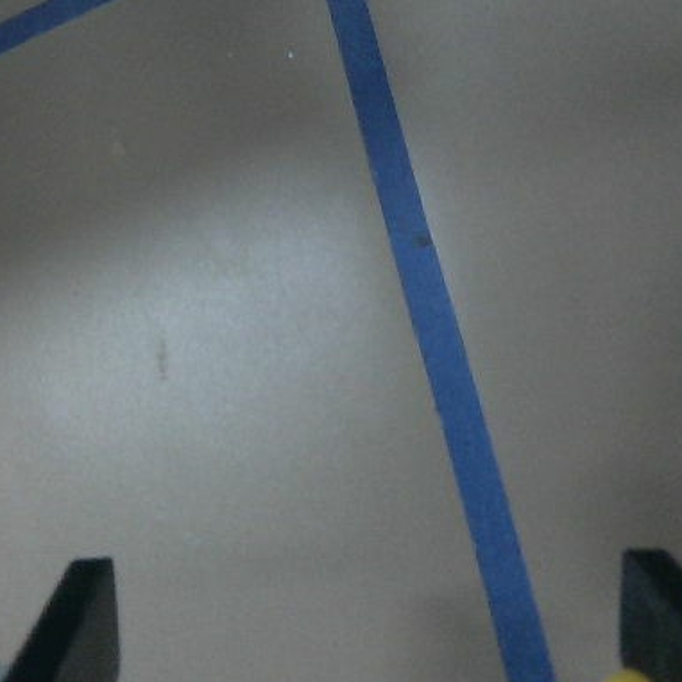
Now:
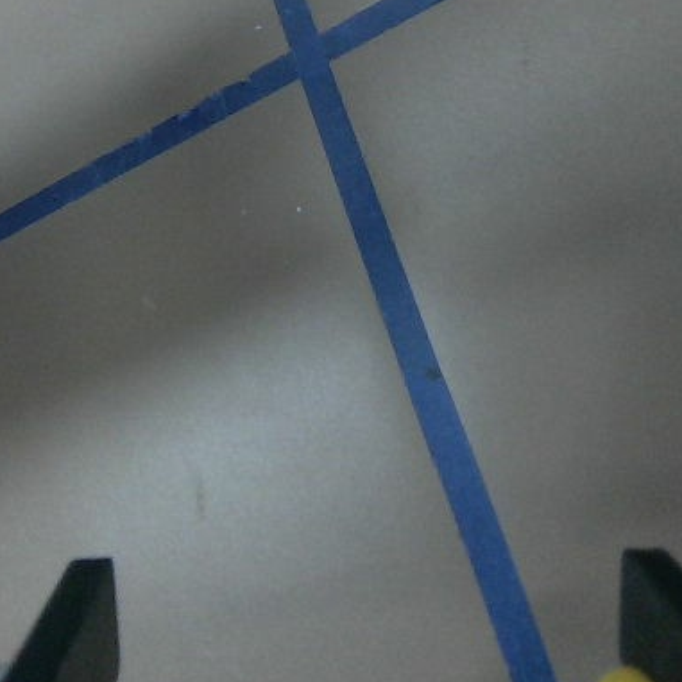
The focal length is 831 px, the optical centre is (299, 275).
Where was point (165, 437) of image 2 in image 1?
[128, 293]
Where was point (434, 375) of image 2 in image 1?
[423, 241]
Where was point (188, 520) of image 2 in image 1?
[148, 379]
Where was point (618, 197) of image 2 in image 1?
[643, 61]
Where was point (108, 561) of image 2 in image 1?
on the gripper
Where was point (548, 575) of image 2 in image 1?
[526, 454]
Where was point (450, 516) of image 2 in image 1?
[427, 388]
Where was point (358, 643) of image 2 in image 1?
[319, 513]
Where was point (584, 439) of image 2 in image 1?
[578, 316]
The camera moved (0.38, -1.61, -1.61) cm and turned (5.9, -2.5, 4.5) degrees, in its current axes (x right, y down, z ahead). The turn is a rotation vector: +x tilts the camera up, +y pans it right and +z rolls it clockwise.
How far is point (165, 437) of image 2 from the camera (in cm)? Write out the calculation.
In image 1: (128, 293)
Lens distortion: small
With the camera's turn undone = (128, 293) rotated by (-5.9, 2.5, -4.5) degrees = (170, 391)
Disparity in y = 391 - 437 = -46 px
Pixels from centre = 391 - 275 = 116 px
Depth = (focal length * move down - pixels from centre * move ahead) / disparity = (831 * (-1.61) - 116 * (-1.61)) / (-46) = (-1337.91 - (-186.76)) / (-46) = -1151.15 / (-46) = 25.0 cm
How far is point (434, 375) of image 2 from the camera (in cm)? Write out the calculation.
In image 1: (423, 241)
Lens distortion: small
With the camera's turn undone = (423, 241) rotated by (-5.9, 2.5, -4.5) degrees = (461, 316)
Disparity in y = 316 - 375 = -59 px
Pixels from centre = 316 - 275 = 41 px
Depth = (focal length * move down - pixels from centre * move ahead) / disparity = (831 * (-1.61) - 41 * (-1.61)) / (-59) = (-1337.91 - (-66.01)) / (-59) = -1271.9 / (-59) = 21.6 cm
